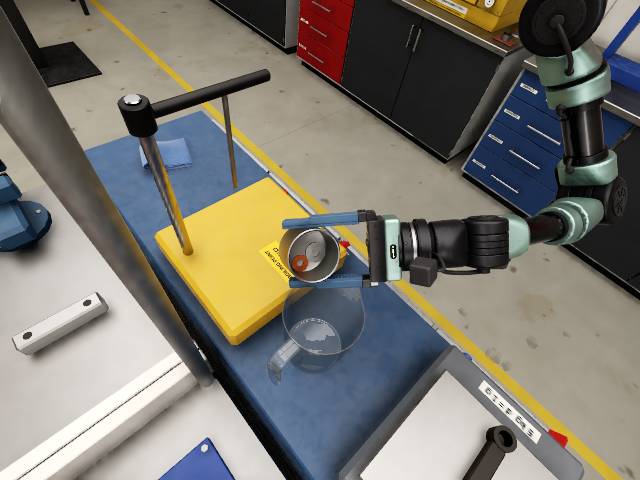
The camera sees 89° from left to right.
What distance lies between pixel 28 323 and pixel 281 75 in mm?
2925

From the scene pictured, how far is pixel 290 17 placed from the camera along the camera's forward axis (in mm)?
3011

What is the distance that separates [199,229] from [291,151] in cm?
193.3

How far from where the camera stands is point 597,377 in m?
1.705

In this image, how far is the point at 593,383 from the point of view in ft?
5.522

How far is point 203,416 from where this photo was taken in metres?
0.633

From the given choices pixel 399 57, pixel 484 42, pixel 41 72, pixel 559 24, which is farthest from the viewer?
pixel 41 72

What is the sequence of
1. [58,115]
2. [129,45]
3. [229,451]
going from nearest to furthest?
1. [58,115]
2. [229,451]
3. [129,45]

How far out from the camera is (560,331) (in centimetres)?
183.6

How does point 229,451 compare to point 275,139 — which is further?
point 275,139

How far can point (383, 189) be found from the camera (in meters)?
2.330

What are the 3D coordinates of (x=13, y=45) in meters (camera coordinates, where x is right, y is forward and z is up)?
(-0.139, 0.149, 0.088)

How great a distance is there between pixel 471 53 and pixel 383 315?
6.587ft

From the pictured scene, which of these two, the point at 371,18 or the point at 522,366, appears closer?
the point at 522,366

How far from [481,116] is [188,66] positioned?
2.507m

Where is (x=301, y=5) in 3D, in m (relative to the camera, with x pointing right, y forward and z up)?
(-0.156, 2.762, 1.973)

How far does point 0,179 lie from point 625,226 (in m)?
2.665

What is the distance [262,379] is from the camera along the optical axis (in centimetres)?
54.0

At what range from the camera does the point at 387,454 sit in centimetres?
43.1

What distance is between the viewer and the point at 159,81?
9.075ft

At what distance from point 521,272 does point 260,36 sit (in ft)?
10.893

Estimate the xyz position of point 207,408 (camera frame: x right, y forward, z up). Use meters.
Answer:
(-0.220, 0.642, -0.330)
